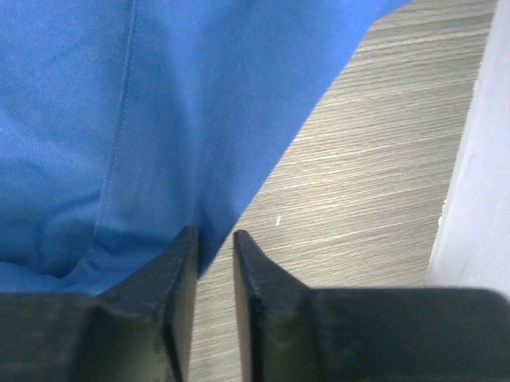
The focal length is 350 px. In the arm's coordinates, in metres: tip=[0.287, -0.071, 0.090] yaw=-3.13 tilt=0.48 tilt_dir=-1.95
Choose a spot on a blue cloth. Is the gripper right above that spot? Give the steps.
Blue cloth: at (97, 117)
Spot straight below the gripper: (208, 220)
Gap right in the picture ≈ -0.049 m
Gap up in the picture ≈ 0.042 m
Picture right, in the arm's axes = (cos(yaw), sin(yaw)) = (cos(-3.13), sin(-3.13)) = (-1.000, -0.012)
Picture up, in the arm's axes = (-sin(yaw), cos(yaw)) = (0.012, -1.000)
Move = gap right × picture right + gap up × picture up = -0.049 × (-1.000, -0.012) + 0.042 × (0.012, -1.000) = (0.050, -0.041) m
Target = tip + move = (0.287, -0.071) + (0.050, -0.041) = (0.337, -0.112) m
Distance to move = √(0.050² + (-0.041)²) = 0.065 m
Lined up (within 0.02 m)? 0.065 ≥ 0.02, so no
